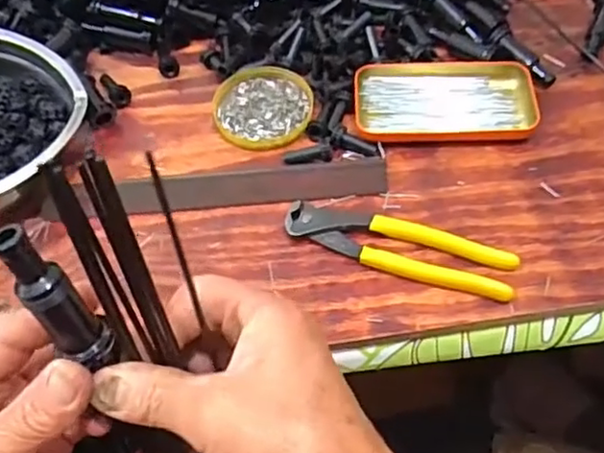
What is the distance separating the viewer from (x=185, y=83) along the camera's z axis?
0.584 meters

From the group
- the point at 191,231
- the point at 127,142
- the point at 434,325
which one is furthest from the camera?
the point at 127,142

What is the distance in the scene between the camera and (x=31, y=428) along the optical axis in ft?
0.803

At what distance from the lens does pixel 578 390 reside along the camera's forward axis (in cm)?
108.1

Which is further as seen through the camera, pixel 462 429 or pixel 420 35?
pixel 462 429

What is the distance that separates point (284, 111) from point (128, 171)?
0.460ft

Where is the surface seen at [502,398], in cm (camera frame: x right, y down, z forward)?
(36.1, 31.0, 114.4)

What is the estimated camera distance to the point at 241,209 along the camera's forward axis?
49.7 cm

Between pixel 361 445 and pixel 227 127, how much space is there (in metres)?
0.354

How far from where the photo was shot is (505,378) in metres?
1.145

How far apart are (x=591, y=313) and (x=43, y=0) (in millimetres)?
533

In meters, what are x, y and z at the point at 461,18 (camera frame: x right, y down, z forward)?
(0.142, -0.186, 0.568)

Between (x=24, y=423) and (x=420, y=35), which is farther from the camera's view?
(x=420, y=35)

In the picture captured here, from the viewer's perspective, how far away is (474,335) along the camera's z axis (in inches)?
17.79

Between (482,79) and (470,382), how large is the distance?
76.0 centimetres

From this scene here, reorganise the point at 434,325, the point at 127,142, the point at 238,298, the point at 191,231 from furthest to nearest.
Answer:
the point at 127,142
the point at 191,231
the point at 434,325
the point at 238,298

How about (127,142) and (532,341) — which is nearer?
(532,341)

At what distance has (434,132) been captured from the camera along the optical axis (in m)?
0.526

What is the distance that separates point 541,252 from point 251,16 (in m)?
0.337

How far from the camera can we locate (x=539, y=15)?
59.4 cm

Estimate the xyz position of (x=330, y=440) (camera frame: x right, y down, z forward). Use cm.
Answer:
(1.0, 7.7, 23.1)

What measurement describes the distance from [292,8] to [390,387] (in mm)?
791

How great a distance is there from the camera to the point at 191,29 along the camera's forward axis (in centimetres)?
59.4
